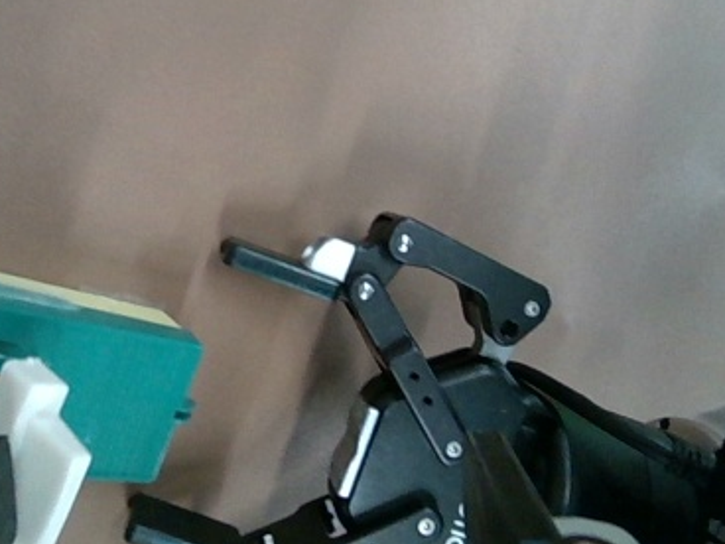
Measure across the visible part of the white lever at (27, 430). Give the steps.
Actual size ≈ 3.5 cm
Endpoints: (6, 361), (60, 534)
Apparent size = √((60 - 6)² + (534 - 361)²) = 181 px
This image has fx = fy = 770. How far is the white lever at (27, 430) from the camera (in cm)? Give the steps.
Distance = focal length · actual size / apparent size = 770 · 3.5 / 181 = 14.9 cm
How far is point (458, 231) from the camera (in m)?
0.318
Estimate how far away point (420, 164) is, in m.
0.298
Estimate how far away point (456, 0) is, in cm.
29.2
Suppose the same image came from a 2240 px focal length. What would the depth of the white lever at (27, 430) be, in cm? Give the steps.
Distance = focal length · actual size / apparent size = 2240 · 3.5 / 181 = 43.3 cm
